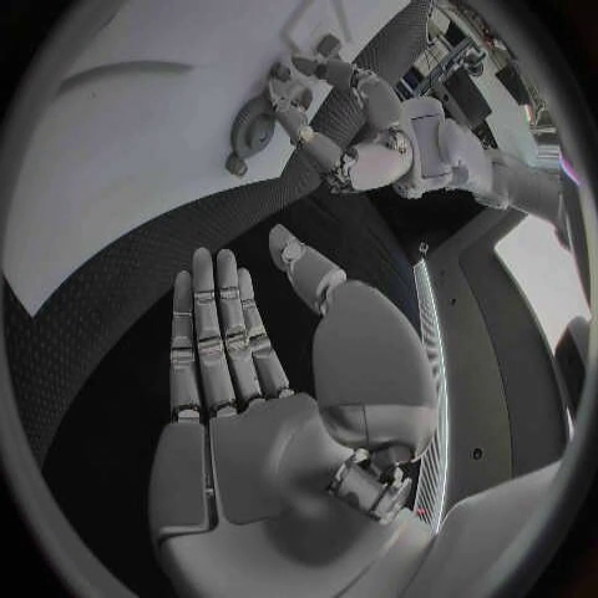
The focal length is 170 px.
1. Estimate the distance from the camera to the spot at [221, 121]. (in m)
0.113 meters
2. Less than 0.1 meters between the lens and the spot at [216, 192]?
No
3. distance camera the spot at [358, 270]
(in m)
1.254 meters
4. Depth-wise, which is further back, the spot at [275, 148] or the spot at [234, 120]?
The spot at [275, 148]
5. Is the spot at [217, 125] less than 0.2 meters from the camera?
Yes
